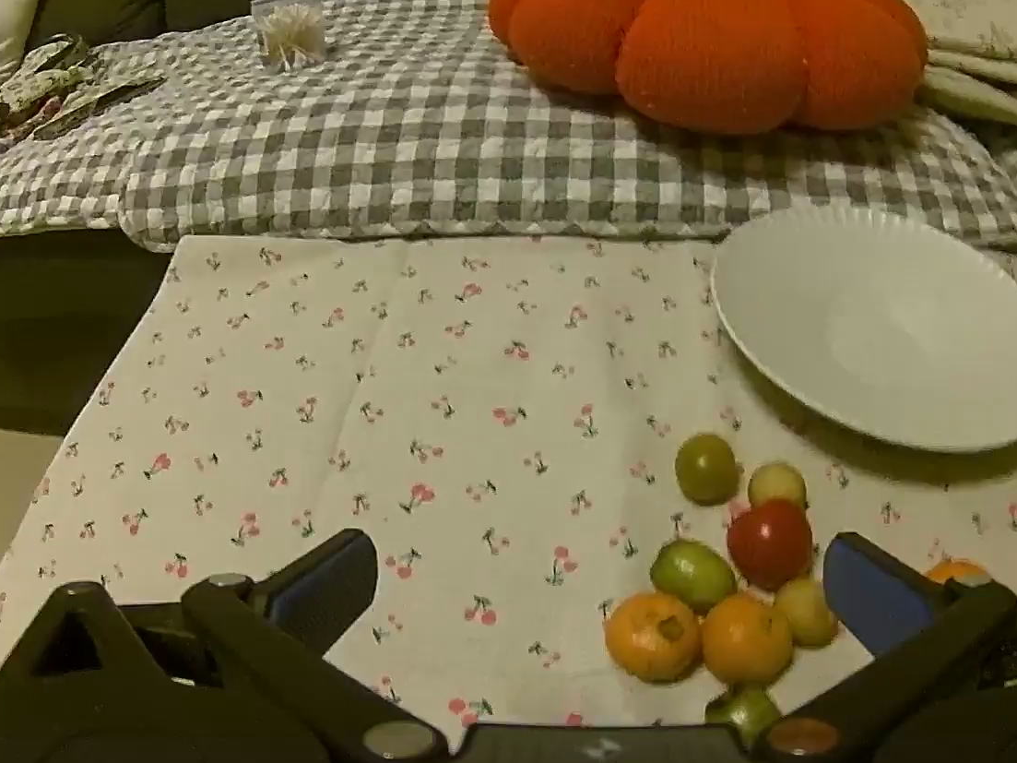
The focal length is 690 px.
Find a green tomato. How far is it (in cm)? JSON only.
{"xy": [703, 461], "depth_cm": 30.8}
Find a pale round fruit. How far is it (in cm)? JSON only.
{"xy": [775, 482], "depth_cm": 30.4}
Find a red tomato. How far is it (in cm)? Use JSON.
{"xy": [771, 540], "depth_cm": 27.4}
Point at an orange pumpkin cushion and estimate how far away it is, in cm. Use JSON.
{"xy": [714, 36], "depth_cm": 40.7}
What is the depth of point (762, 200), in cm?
45.8
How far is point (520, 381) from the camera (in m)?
0.37
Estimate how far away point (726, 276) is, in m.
0.38
